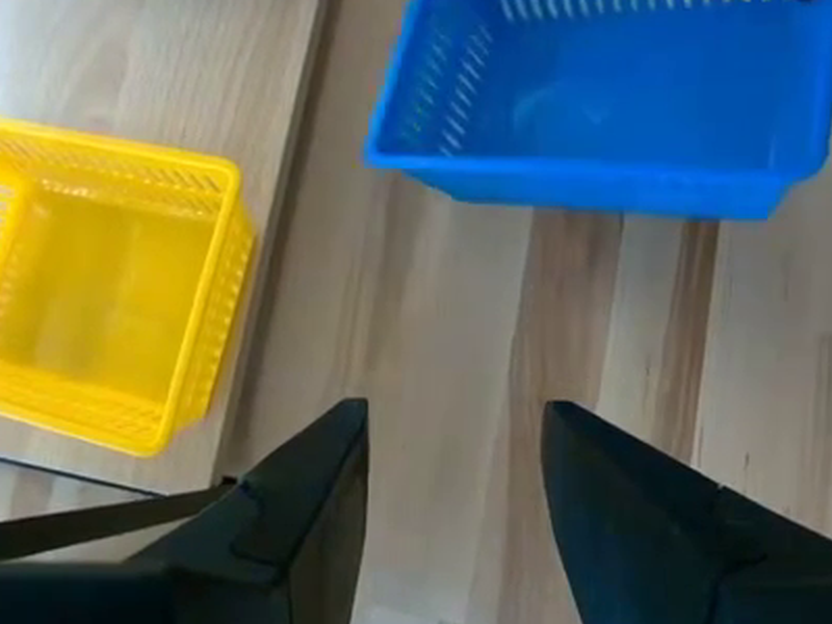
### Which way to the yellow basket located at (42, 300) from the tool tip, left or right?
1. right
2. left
2

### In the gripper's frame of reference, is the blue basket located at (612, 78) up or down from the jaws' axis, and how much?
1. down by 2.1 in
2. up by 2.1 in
2

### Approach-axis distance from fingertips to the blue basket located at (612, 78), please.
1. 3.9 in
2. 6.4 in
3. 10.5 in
3

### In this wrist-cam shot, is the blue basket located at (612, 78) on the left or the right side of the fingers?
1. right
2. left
1

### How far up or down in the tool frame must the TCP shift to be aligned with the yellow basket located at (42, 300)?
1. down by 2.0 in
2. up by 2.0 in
1

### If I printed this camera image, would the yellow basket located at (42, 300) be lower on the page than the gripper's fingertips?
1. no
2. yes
1

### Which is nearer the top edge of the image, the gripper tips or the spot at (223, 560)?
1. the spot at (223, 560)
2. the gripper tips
2

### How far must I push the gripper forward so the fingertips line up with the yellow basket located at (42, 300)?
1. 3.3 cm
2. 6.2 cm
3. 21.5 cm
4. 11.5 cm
3

